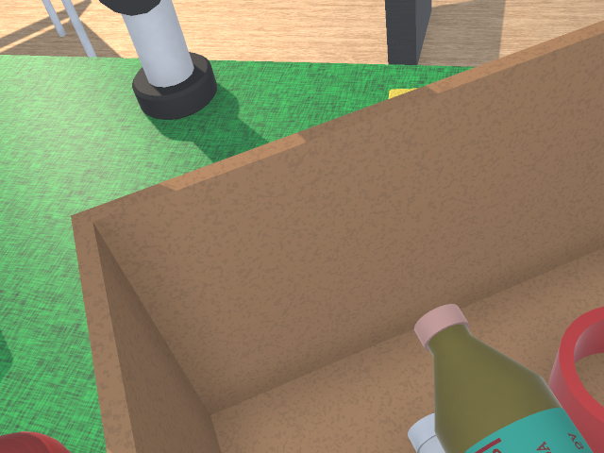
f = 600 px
In this image, the depth of the bottle at (490, 394) is roughly 0.303 m.
For the spot at (331, 344) versus the spot at (346, 56), the deeper object is the spot at (346, 56).
Relative to the camera, the spot at (176, 0) sits at a depth of 2.439 m.
Seen from the camera, the spot at (327, 53) lies at a depth of 2.015 m.
Seen from the camera, the spot at (338, 163) lies at a depth of 0.326 m.
The spot at (235, 412) appears at a camera distance of 0.450 m.
